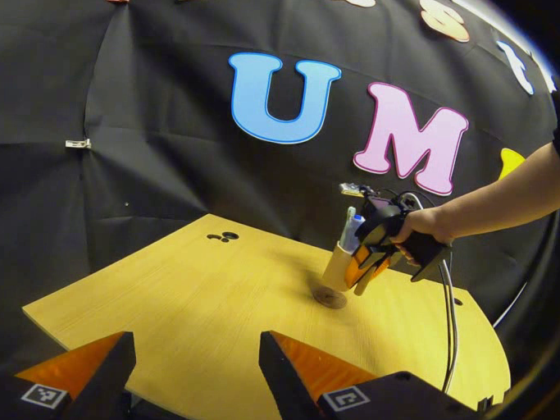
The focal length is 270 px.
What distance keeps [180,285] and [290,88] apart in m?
0.677

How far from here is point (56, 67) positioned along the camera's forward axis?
42.2 cm

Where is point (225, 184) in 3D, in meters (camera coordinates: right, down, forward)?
(-0.180, -0.097, 0.869)

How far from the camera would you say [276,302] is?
0.522 meters

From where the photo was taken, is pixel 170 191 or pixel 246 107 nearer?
pixel 246 107

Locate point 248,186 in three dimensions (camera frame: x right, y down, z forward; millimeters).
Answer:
(-105, -89, 870)

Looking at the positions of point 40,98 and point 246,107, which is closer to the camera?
point 40,98

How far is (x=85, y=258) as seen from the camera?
2.334ft

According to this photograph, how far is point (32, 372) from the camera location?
53 millimetres

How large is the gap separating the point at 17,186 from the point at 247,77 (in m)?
0.758

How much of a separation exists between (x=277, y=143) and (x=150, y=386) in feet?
2.457

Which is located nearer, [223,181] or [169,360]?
[169,360]

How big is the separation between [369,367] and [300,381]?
0.397m

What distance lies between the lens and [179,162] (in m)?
0.826

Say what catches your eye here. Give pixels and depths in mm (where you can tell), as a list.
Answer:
- yellow wooden table (210, 312): 428 mm
- cable (453, 330)
- round brown coaster (330, 296): 598 mm

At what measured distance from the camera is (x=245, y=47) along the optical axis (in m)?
0.677

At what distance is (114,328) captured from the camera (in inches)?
11.79

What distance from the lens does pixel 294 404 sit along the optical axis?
0.083 meters
